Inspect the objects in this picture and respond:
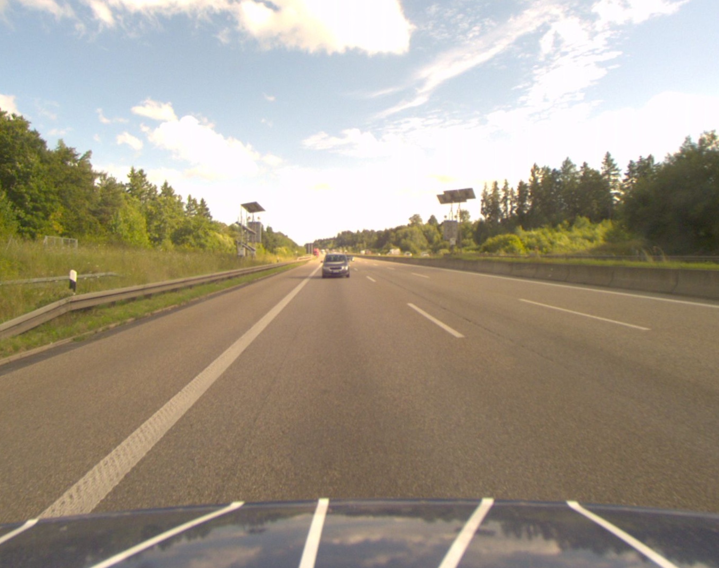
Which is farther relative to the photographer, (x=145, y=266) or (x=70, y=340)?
(x=145, y=266)

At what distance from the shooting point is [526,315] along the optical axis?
12524mm

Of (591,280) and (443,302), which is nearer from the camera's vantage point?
(443,302)

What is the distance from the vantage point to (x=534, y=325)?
35.6ft

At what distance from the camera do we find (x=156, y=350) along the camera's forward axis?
28.6ft

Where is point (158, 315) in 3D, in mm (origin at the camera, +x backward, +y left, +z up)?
(-13646, 5843, -905)

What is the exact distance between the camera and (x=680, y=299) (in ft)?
50.4

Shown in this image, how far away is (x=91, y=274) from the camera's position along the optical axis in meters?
18.0

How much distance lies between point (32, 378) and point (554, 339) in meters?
8.65

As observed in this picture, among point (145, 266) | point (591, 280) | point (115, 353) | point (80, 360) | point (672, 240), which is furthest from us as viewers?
point (672, 240)

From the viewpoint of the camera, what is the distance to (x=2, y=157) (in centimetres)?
6286

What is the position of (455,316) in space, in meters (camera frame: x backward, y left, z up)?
(-12.63, -2.40, -0.79)

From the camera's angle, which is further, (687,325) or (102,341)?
(687,325)

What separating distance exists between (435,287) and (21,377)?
55.5 ft

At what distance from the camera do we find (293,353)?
8.34 meters

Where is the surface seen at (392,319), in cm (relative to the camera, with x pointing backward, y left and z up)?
(-1218, -75, -86)

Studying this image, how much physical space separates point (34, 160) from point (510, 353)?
68.5 metres

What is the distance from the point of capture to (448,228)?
1929 inches

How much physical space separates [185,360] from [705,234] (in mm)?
56279

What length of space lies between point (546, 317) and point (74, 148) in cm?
7733

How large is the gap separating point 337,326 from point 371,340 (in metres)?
1.85

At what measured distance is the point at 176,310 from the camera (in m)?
15.1

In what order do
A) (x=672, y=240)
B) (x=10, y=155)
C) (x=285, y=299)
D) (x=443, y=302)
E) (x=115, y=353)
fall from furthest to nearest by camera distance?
(x=10, y=155), (x=672, y=240), (x=285, y=299), (x=443, y=302), (x=115, y=353)
